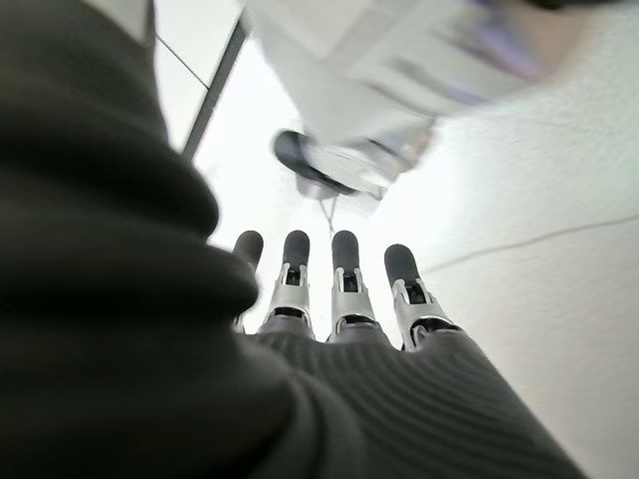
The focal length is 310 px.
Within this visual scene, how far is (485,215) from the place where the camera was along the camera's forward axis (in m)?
0.586

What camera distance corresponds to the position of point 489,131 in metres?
0.601

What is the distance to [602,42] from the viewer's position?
616mm

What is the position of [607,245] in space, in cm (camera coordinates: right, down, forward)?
(55.0, 4.9, 57.5)

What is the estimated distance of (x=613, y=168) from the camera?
1.933 feet

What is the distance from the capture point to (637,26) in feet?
2.030

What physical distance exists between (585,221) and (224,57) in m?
0.696

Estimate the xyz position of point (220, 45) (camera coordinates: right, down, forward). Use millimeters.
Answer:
(-125, -274, 504)

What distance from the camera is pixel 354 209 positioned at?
1.934 ft

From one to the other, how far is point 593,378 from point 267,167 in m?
0.692

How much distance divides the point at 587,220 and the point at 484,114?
0.263 m

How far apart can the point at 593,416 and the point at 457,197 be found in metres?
0.441

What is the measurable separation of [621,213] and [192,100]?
2.529ft

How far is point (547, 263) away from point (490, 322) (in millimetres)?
148

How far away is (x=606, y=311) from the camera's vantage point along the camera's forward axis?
0.566m

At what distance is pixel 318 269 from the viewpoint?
0.591m

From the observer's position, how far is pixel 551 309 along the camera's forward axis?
56.9 cm

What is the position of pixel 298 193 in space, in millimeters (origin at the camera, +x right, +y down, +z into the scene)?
(-2, -51, 606)
